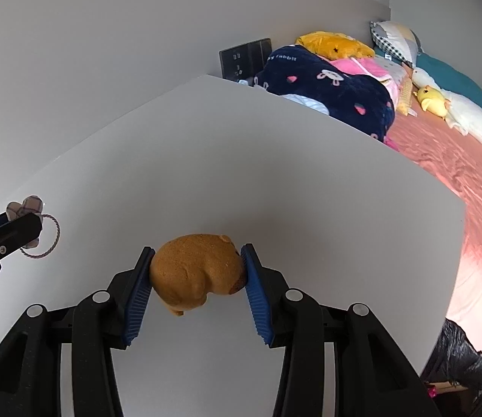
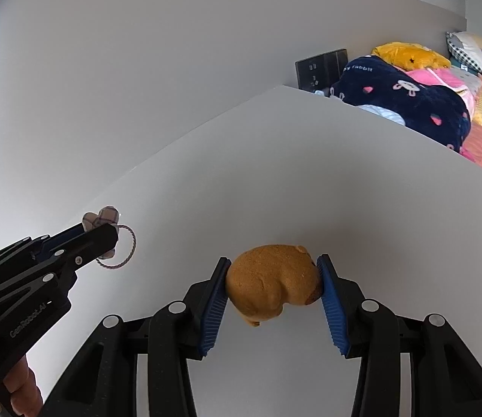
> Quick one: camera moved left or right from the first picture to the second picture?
Left.
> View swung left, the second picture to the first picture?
No.
